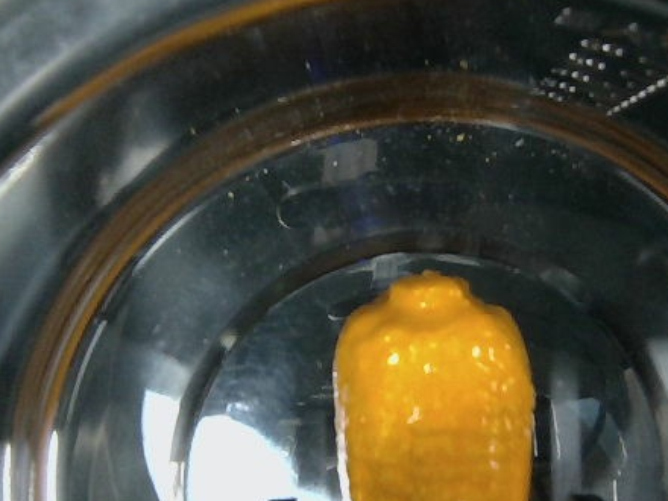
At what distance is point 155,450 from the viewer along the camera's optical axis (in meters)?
0.18

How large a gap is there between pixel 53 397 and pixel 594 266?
0.14 m

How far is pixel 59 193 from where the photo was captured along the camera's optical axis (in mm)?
156

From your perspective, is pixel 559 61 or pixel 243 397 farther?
pixel 243 397

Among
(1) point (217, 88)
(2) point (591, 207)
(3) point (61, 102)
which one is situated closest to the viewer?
(3) point (61, 102)

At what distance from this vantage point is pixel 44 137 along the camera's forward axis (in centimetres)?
14.5

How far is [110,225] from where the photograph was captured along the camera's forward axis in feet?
0.56

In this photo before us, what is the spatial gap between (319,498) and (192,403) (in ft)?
0.14

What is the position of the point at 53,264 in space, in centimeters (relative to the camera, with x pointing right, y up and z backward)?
(-6.4, -0.3, -16.5)

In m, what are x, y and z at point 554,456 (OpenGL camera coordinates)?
(0.061, -0.057, -0.187)

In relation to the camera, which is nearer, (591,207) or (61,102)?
(61,102)

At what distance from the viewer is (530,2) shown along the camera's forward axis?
0.490 ft

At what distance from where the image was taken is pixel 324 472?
18.3cm

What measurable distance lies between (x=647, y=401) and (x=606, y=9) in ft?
0.35

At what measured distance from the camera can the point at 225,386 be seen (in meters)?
0.18

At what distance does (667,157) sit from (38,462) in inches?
6.72

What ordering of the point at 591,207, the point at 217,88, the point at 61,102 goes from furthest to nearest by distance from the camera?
the point at 591,207, the point at 217,88, the point at 61,102

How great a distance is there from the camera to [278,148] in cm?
18.2

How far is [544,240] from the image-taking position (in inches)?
7.37

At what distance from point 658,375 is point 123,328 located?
5.57 inches

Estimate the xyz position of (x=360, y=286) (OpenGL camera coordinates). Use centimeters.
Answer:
(0.7, -0.9, -18.2)

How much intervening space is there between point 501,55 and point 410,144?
0.108ft
